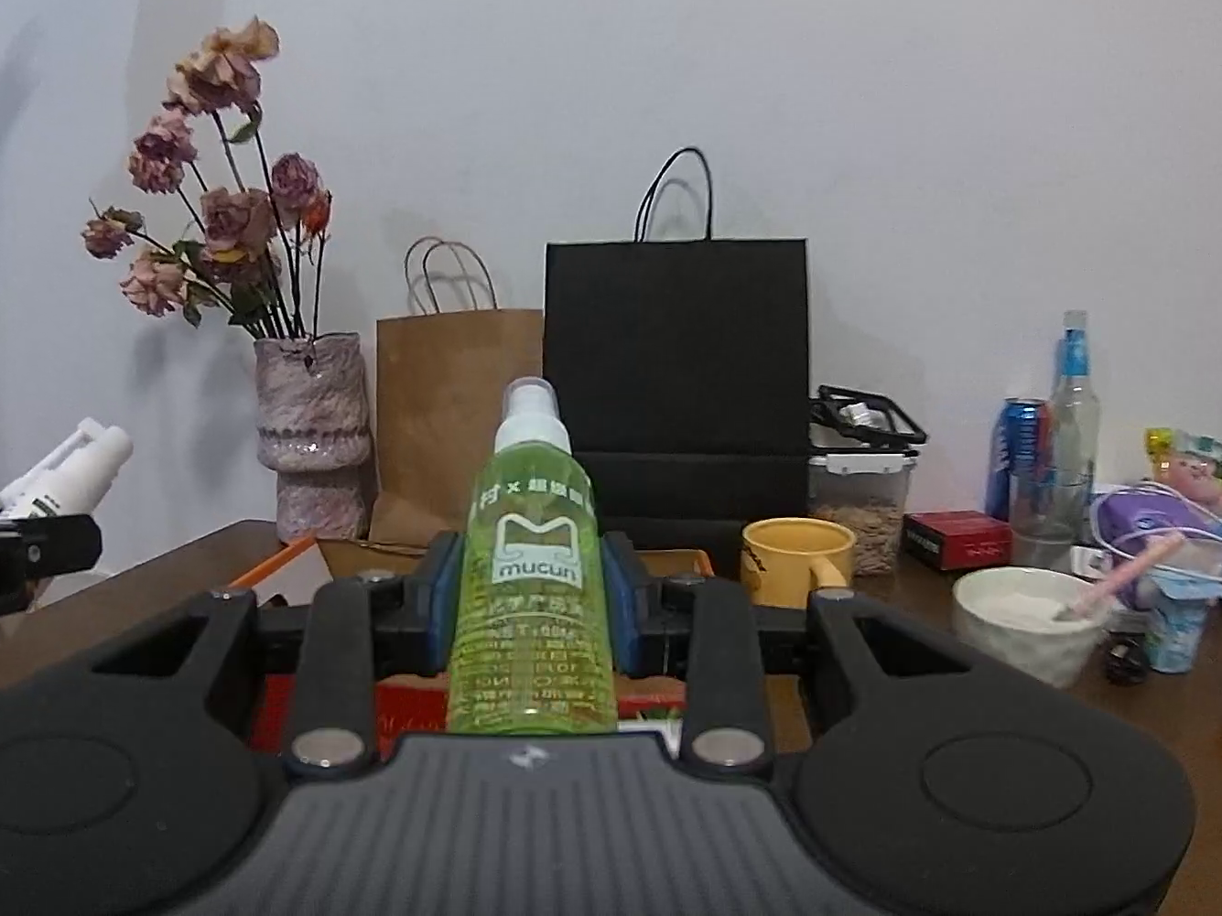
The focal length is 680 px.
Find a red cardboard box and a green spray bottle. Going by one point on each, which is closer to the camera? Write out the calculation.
Red cardboard box: pixel (939, 537), depth ≈ 57.9 cm
Green spray bottle: pixel (532, 645), depth ≈ 11.0 cm
Depths: 11.0 < 57.9
Answer: green spray bottle
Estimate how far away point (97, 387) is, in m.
0.94
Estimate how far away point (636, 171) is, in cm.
71.6
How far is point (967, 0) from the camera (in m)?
0.59
